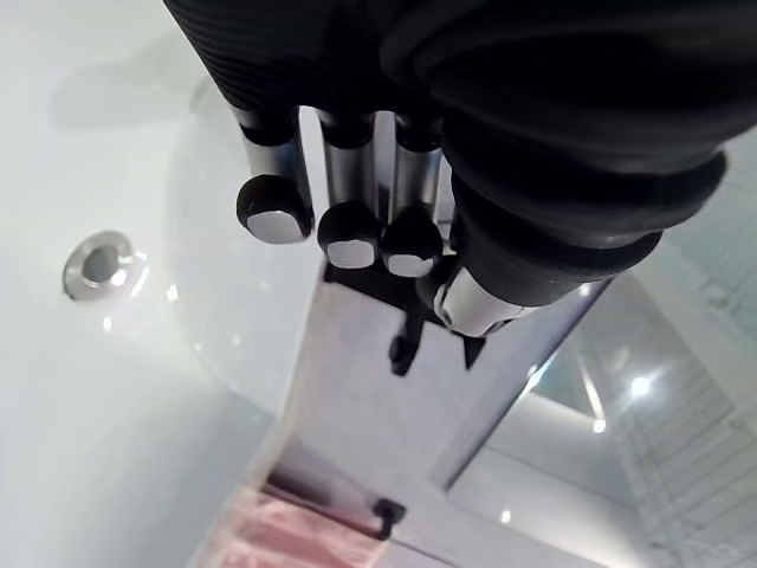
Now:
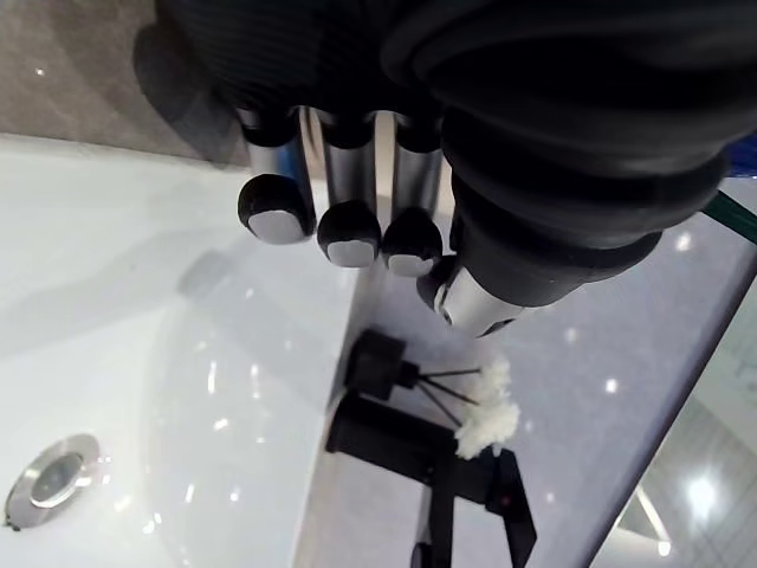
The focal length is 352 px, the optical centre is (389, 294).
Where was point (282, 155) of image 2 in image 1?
on the gripper
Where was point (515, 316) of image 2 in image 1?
on the gripper
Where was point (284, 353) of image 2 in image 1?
hidden
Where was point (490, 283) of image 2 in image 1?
on the gripper
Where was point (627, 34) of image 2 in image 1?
on the gripper
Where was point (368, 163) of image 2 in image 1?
on the gripper
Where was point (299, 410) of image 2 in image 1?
hidden
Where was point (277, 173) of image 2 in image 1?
on the gripper
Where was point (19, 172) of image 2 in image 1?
out of view
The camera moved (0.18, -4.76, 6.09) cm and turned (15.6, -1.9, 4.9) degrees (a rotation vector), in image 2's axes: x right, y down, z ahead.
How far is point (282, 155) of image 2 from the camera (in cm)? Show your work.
Same point in image 1: it moves with the camera, so can't triangulate
Depth ≈ 10.4 cm
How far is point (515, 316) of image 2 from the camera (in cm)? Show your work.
Same point in image 1: it moves with the camera, so can't triangulate
Depth ≈ 9.8 cm
